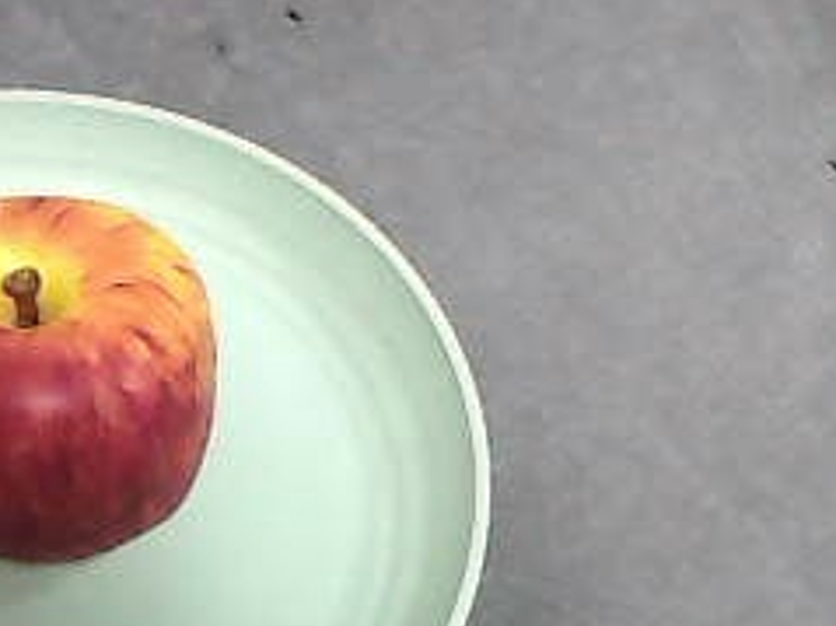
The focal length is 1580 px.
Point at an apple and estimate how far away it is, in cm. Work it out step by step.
Pixel: (33, 337)
Edge pixels: (31, 197), (31, 561)
Span in the image = 561 - 197 = 364 px
Real span ≈ 7.4 cm
Depth = focal length * real span / span in the image = 1580 * 7.4 / 364 = 32.1 cm
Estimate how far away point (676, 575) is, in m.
0.392
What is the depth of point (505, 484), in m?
0.393
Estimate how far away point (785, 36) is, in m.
0.500
